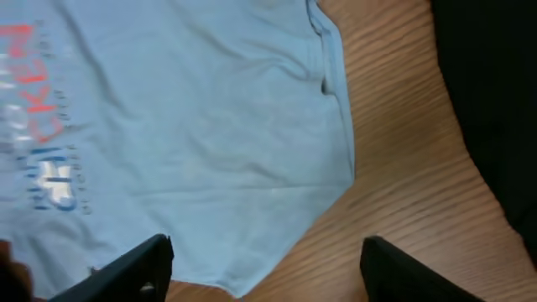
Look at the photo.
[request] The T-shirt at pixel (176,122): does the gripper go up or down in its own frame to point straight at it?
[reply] down
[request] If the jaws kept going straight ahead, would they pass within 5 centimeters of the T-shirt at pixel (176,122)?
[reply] no
